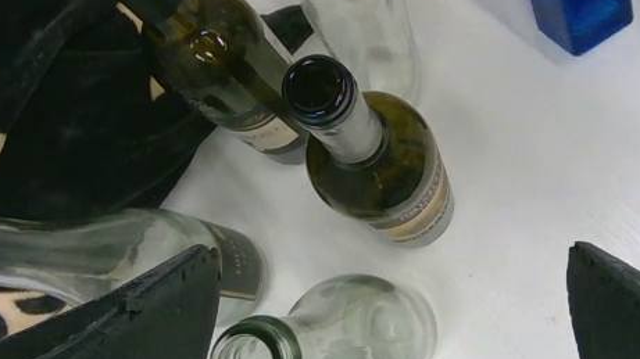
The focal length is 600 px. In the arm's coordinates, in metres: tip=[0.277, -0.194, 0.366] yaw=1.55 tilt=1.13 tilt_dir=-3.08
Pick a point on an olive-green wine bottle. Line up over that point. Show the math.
Olive-green wine bottle: pixel (222, 58)
Going straight down, the gripper lands at: (470, 305)
Offset right in the picture ≈ -0.128 m
Offset up in the picture ≈ 0.136 m
Picture right, in the arm's axes = (cos(yaw), sin(yaw)) = (cos(1.55), sin(1.55)) = (0.021, 1.000)
Picture up, in the arm's axes = (-sin(yaw), cos(yaw)) = (-1.000, 0.021)
Move = offset right × picture right + offset up × picture up = -0.128 × (0.021, 1.000) + 0.136 × (-1.000, 0.021) = (-0.139, -0.125) m
Goal = tip + move = (0.277, -0.194) + (-0.139, -0.125) = (0.138, -0.319) m
Distance to move = √((-0.139)² + (-0.125)²) = 0.187 m
Already lined up (within 0.02 m)? 0.187 ≥ 0.02, so no
